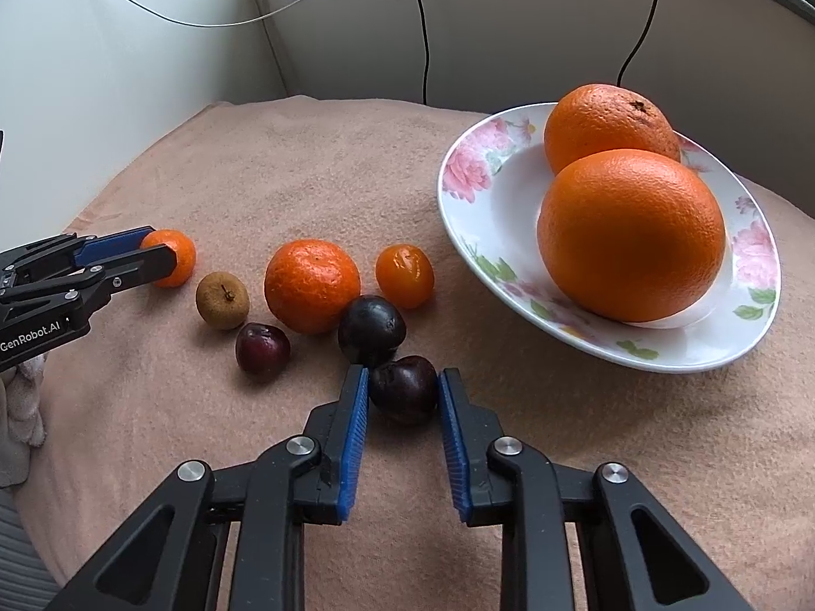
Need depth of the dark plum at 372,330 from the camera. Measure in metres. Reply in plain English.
From where the picture was taken, the dark plum at 372,330 is about 0.125 m away.

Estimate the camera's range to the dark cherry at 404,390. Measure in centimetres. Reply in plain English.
The dark cherry at 404,390 is at a depth of 11.2 cm.

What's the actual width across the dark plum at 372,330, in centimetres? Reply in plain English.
The real width of the dark plum at 372,330 is roughly 2.4 cm.

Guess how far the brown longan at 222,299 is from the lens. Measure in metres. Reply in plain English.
From where the picture was taken, the brown longan at 222,299 is about 0.150 m away.

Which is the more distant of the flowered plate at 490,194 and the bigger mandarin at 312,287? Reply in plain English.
Of the flowered plate at 490,194 and the bigger mandarin at 312,287, the one sitting further away is the flowered plate.

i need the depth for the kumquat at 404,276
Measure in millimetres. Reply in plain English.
The distance between the lens and the kumquat at 404,276 is 142 mm.

